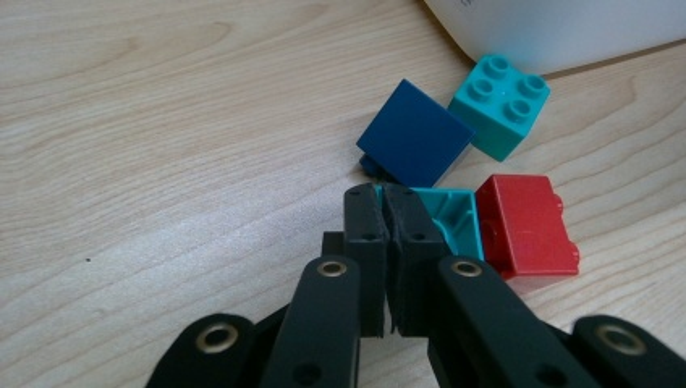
1. Identify whichever of the upturned hollow teal brick at (452, 219) and the dark blue block lies farther from the camera.
the dark blue block
2. What gripper opening do I need for the red brick at (525, 231)?
23 mm
3. The red brick at (525, 231) from the dark blue block at (413, 134), distance?
47 mm
